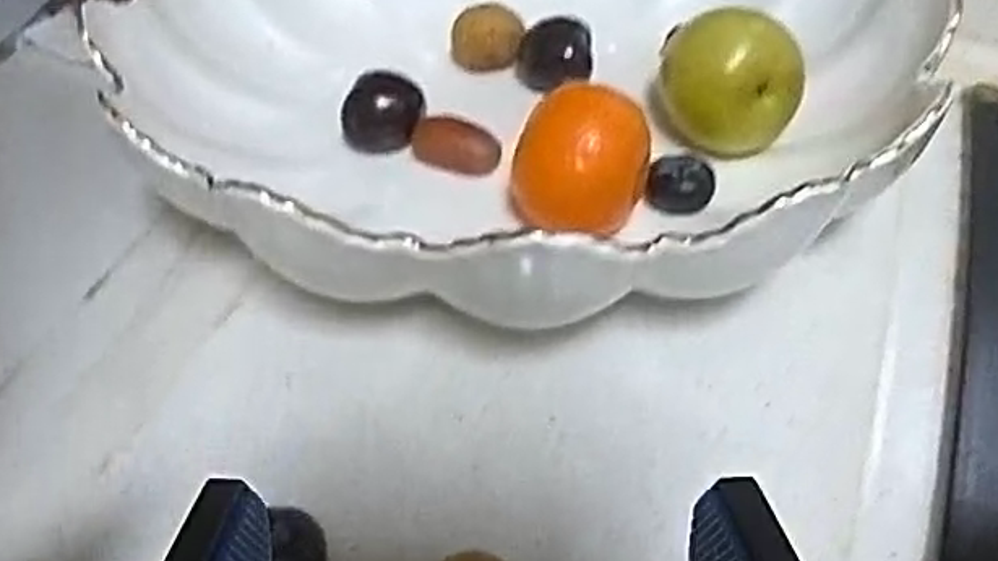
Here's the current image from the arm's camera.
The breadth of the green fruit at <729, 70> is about 5 cm.
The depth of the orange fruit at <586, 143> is 28 cm.
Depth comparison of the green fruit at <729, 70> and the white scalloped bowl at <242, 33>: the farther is the white scalloped bowl.
